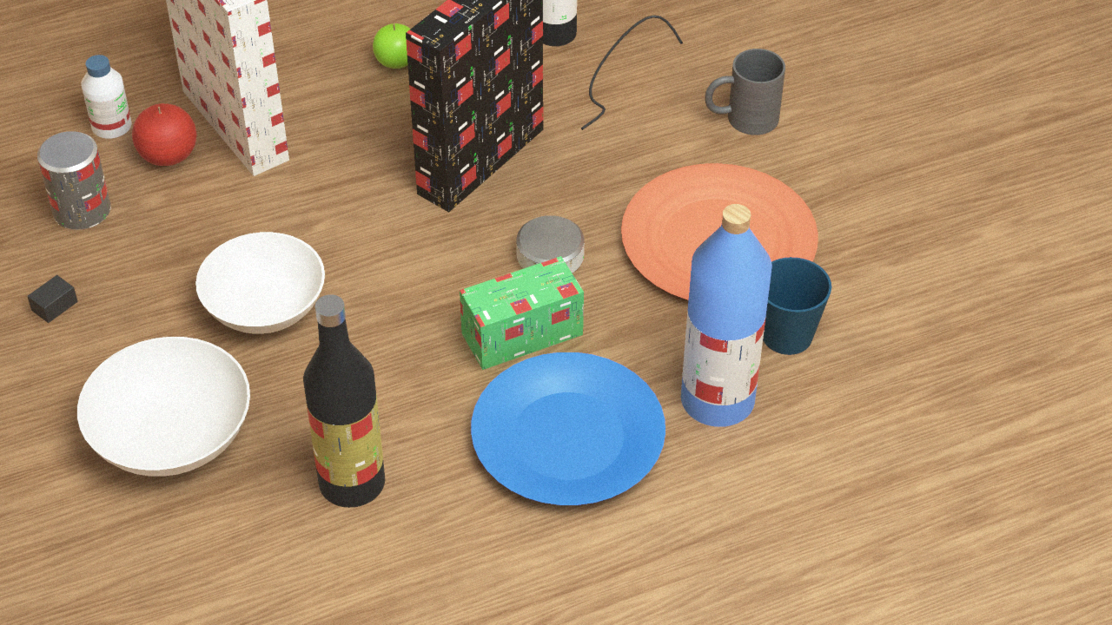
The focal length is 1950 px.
Operator: how far away is the bowl at (x=163, y=405) from the camera in this shot
[meters]
Robot: 2.29 m.
Operator: Need depth of the box at (x=473, y=92) from the camera. [meters]
Robot: 2.41 m.
Operator: The plate at (x=568, y=428) — depth? [meters]
Robot: 2.27 m.
Operator: What is the depth value of the spot at pixel (x=492, y=306)? [meters]
Robot: 2.29 m.
Operator: depth of the spot at pixel (x=71, y=180)
[meters]
Robot: 2.42 m.
Operator: Of the spot at pixel (x=871, y=582) and the spot at pixel (x=637, y=242), is the latter farther from the camera?
Robot: Yes.
Operator: The bowl at (x=163, y=405) from the box at (x=473, y=92), distance? [meters]
Robot: 0.54 m.
